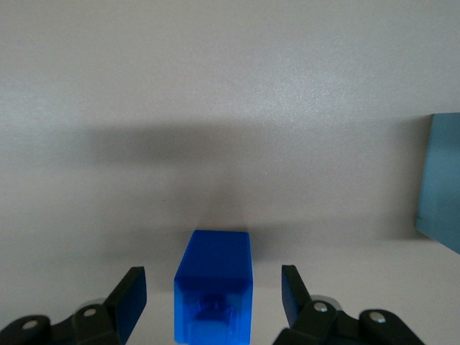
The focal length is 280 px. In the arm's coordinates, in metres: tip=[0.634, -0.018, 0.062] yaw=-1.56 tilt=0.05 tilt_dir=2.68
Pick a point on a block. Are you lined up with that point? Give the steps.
Block: pixel (215, 290)
Where the gripper would land: (223, 223)
Offset right in the picture ≈ 0.000 m
Offset up in the picture ≈ -0.012 m
Picture right, in the arm's axes = (cos(yaw), sin(yaw)) = (cos(-1.56), sin(-1.56)) = (0.011, -1.000)
Picture up, in the arm's axes = (-sin(yaw), cos(yaw)) = (1.000, 0.011)
Move = offset right × picture right + offset up × picture up = 0.000 × (0.011, -1.000) + (-0.012) × (1.000, 0.011) = (-0.012, 0.000) m
Target = tip + move = (0.634, -0.018) + (-0.012, 0.000) = (0.622, -0.018) m
Length of the move = √((-0.012)² + 0.000²) = 0.012 m
Lined up (within 0.02 m)? 0.012 < 0.02, so yes
